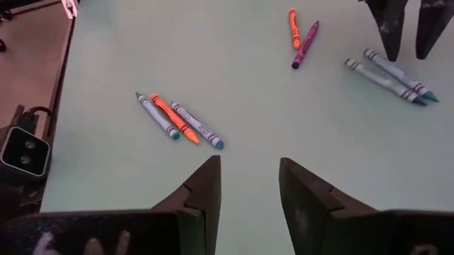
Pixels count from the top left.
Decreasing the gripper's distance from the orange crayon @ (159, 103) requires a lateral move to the left.
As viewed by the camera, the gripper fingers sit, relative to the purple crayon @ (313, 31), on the left.
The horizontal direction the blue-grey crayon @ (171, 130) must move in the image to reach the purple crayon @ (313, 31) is right.
